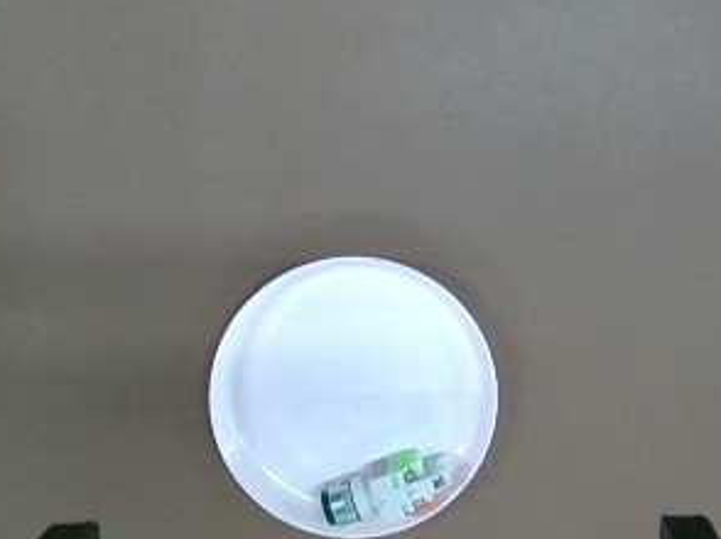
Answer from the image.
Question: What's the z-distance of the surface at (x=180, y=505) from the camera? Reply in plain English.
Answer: It's roughly 65.6 cm from the lens.

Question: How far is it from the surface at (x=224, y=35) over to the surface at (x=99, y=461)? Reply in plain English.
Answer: Best guess: 29.2 cm.

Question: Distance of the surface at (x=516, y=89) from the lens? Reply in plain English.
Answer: The camera is 60.2 cm from the surface at (x=516, y=89).

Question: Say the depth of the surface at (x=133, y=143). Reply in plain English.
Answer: The camera is 62.1 cm from the surface at (x=133, y=143).

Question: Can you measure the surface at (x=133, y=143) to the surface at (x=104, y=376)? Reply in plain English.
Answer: Around 15.4 cm.

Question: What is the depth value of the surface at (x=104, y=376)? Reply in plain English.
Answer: Estimated at 64.6 cm.

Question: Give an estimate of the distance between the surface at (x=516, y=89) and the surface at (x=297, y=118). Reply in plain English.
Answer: Estimated: 14.2 cm.

